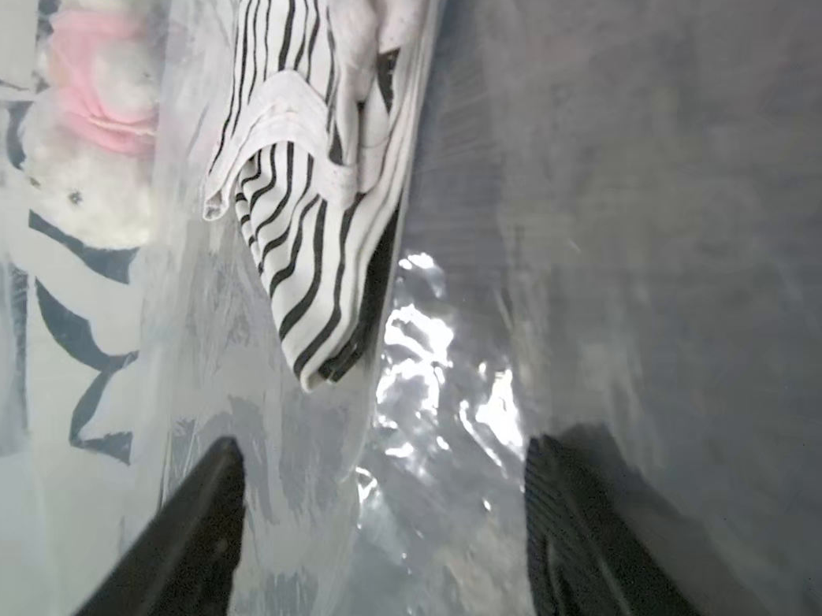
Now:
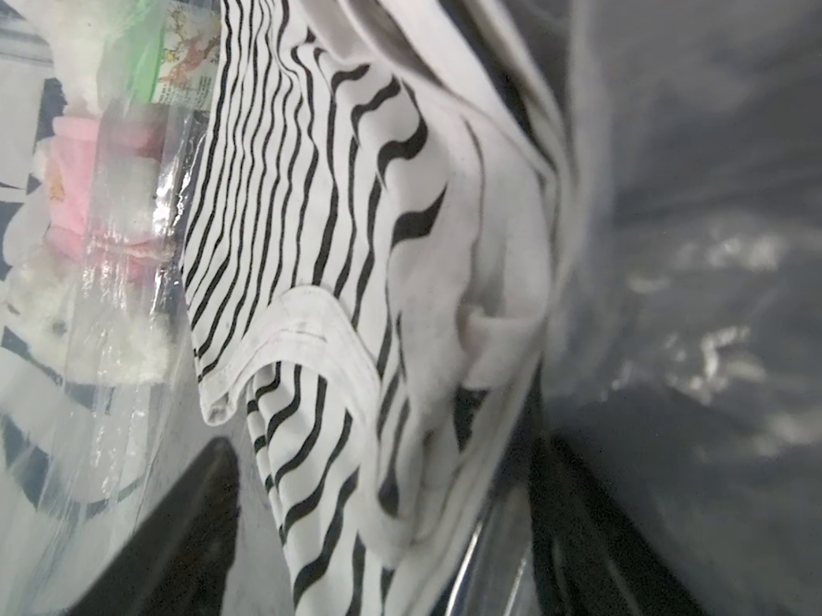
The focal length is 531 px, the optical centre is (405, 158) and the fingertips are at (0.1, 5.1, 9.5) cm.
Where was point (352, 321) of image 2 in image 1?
[306, 79]
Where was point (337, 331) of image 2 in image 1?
[297, 94]
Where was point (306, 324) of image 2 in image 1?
[275, 106]
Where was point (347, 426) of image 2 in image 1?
[310, 168]
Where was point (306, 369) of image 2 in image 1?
[278, 145]
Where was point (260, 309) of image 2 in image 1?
[242, 114]
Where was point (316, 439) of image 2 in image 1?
[288, 197]
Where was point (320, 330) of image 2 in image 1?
[285, 105]
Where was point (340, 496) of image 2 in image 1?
[302, 215]
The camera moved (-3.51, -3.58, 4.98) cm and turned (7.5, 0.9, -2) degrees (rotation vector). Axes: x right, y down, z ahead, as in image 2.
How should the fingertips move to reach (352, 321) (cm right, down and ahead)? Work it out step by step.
In image 1: (306, 79)
Lens distortion: small, but non-square pixels can throw off triangulation
Estimated depth: about 13.7 cm
Right of the camera: about -1.4 cm
Down from the camera: about 3.9 cm
From the fingertips = (right, down, depth) - fingertips = (-1.4, 3.9, 13.7) - (0.1, 5.1, 9.5) = (-1.5, -1.2, 4.2) cm
Would closing now pinch that exact spot? no
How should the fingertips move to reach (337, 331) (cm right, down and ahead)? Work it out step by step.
In image 1: (297, 94)
Lens distortion: small, but non-square pixels can throw off triangulation
Estimated depth: about 14.2 cm
Right of the camera: about -1.8 cm
Down from the camera: about 4.3 cm
From the fingertips = (right, down, depth) - fingertips = (-1.8, 4.3, 14.2) - (0.1, 5.1, 9.5) = (-1.9, -0.8, 4.7) cm
Would closing now pinch that exact spot? no
